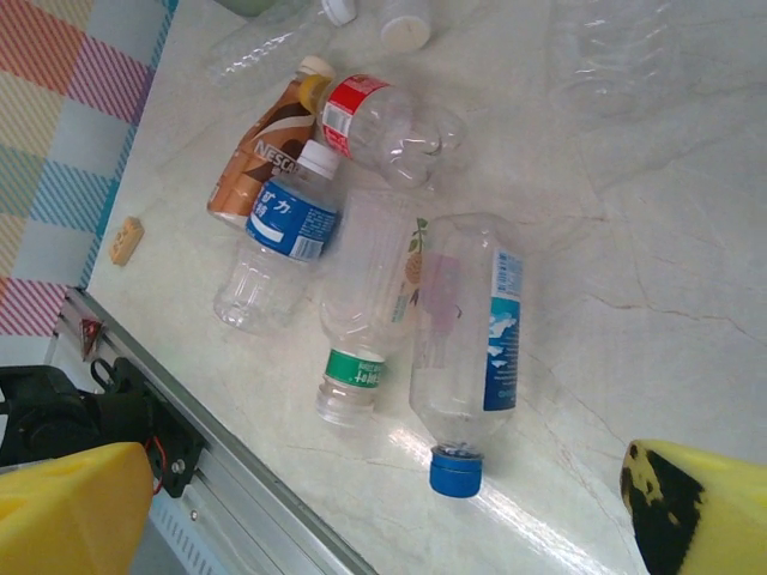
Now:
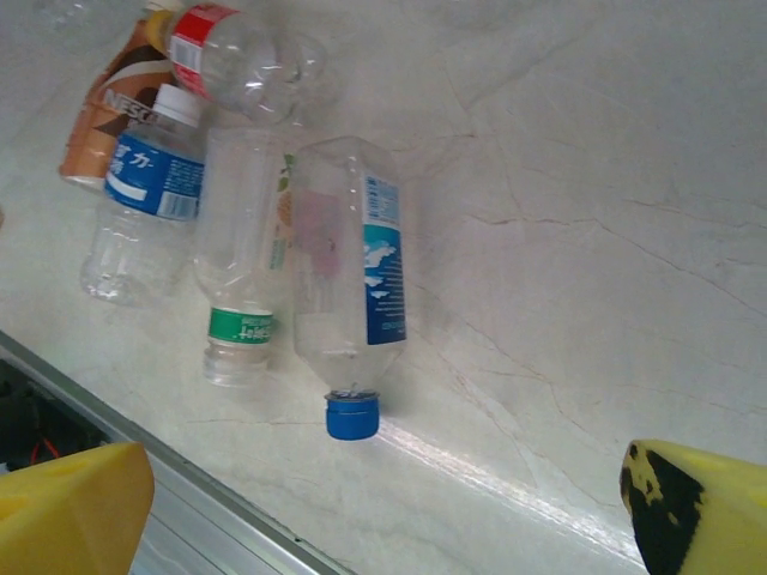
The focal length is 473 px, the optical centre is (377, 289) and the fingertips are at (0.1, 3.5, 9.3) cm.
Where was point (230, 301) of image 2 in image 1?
[351, 346]
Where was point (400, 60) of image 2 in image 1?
[535, 139]
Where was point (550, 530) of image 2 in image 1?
out of view
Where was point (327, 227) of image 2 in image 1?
[456, 294]
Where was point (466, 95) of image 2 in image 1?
[599, 179]
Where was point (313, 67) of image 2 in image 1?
[452, 140]
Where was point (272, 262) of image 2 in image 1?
[394, 316]
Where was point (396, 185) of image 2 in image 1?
[522, 258]
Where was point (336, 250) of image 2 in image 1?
[462, 318]
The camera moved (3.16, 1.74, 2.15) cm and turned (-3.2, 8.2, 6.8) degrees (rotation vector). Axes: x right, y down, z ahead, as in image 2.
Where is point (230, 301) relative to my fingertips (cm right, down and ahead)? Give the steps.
Same point in image 1: (351, 346)
Lens distortion: small
With the camera's turn undone = (351, 346) rotated by (3.2, -8.2, -6.8) degrees = (288, 327)
Parallax in x = 288 - 230 = 58 px
Pixels from centre = 288 - 377 = -89 px
Depth = (focal length * move right - pixels from centre * move ahead) / parallax = (473 * 3.16 - (-89) * 2.15) / 58 = (1494.68 - (-191.35)) / 58 = 1686.03 / 58 = 29.1 cm
Right of the camera = (x - centre x) * depth / focal length = (230 - 377) * 29.1 / 473 = -9.0 cm
Down from the camera = (y - centre y) * depth / focal length = (301 - 289) * 29.1 / 473 = 0.7 cm
Offset = (right, down, depth) - fingertips = (-9.0, 0.7, 29.1) - (0.1, 3.5, 9.3) = (-9.1, -2.8, 19.8) cm
Between the fingers? no
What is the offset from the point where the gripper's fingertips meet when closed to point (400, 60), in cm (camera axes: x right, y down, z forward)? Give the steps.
Same point in image 1: (535, 139)
Lens distortion: small
With the camera's turn undone = (535, 139) rotated by (3.2, -8.2, -6.8) degrees = (445, 101)
Parallax in x = 445 - 400 = 45 px
Pixels from centre = 445 - 377 = 68 px
Depth = (focal length * move right - pixels from centre * move ahead) / parallax = (473 * 3.16 - 68 * 2.15) / 45 = (1494.68 - 146.2) / 45 = 1348.48 / 45 = 30.0 cm
Right of the camera = (x - centre x) * depth / focal length = (400 - 377) * 30.0 / 473 = 1.5 cm
Down from the camera = (y - centre y) * depth / focal length = (60 - 289) * 30.0 / 473 = -14.5 cm
Offset = (right, down, depth) - fingertips = (1.5, -14.5, 30.0) - (0.1, 3.5, 9.3) = (1.4, -18.0, 20.7) cm
Between the fingers? no
